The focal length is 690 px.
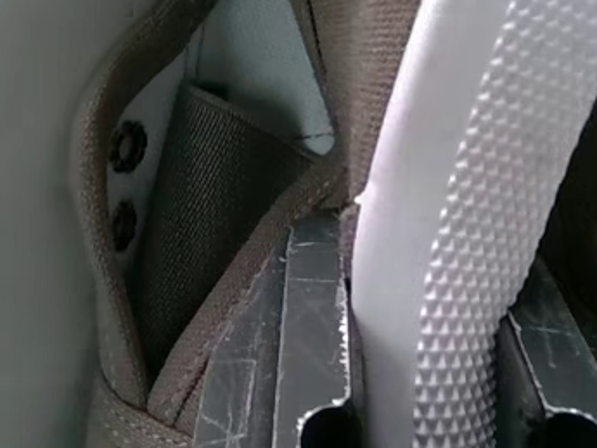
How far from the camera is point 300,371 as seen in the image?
6.2cm

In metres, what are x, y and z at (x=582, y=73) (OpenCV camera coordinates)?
(0.026, -0.014, 0.061)

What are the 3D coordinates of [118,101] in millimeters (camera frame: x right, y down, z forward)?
(-28, -20, 110)

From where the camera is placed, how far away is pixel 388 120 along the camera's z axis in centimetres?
6.3

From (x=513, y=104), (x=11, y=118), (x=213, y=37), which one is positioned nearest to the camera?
(x=513, y=104)

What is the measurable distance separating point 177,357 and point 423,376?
52mm

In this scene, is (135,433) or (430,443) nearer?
(430,443)

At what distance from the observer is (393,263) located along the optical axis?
2.53 inches

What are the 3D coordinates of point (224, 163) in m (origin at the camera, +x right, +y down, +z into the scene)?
(-0.013, -0.011, 0.123)

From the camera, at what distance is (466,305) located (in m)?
0.065

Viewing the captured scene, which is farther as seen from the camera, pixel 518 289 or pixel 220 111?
pixel 220 111

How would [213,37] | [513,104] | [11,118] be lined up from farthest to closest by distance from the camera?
1. [213,37]
2. [11,118]
3. [513,104]

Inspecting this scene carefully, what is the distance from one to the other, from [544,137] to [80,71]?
0.226ft

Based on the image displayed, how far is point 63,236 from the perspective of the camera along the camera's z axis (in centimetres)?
10.9

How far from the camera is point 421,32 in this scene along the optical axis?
0.198 ft

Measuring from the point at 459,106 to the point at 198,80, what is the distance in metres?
0.074

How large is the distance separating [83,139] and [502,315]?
6.9 centimetres

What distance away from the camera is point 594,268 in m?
0.080

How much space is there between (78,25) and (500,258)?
0.224ft

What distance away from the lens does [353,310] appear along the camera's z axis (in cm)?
6.7

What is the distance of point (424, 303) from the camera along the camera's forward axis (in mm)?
64

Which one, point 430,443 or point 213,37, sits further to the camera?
point 213,37

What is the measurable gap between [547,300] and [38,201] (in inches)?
2.89
